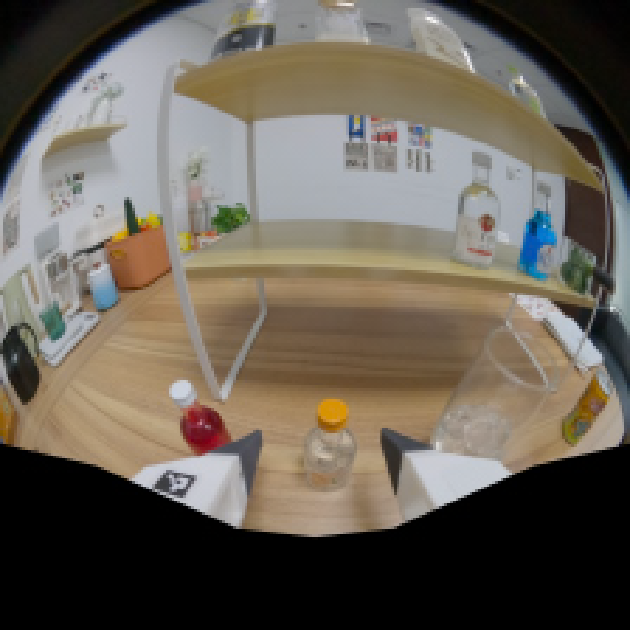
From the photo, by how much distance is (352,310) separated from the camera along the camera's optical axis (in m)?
0.43

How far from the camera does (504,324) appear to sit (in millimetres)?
379

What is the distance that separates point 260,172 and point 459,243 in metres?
1.95

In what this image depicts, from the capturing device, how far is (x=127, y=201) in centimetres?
41.3

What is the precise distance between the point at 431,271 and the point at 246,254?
141mm

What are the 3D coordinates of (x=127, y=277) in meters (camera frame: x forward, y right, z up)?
(0.516, -0.508, 0.108)

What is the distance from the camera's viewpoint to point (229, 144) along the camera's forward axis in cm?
153.6

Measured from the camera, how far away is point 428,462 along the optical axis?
0.08m

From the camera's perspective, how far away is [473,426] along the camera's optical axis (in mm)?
117

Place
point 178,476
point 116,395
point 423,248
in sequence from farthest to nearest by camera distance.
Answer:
point 116,395 → point 423,248 → point 178,476

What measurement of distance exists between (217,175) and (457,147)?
75.72 inches

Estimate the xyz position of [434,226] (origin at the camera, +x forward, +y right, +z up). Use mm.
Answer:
(1776, 992, 753)

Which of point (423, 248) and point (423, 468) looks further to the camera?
point (423, 248)

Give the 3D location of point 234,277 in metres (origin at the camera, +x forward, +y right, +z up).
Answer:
(0.171, -0.058, 0.029)

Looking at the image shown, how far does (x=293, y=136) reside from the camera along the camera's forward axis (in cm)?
151.6

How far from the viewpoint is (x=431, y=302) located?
0.45 m

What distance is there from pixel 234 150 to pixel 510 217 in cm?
252.7

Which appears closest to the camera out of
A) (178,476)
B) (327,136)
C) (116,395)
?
(178,476)

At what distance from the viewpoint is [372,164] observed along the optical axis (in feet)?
5.20

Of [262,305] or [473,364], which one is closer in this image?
[473,364]

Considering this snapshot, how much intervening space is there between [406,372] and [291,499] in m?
0.20

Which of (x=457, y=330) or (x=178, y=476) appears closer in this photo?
(x=178, y=476)

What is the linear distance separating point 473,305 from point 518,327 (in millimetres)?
118
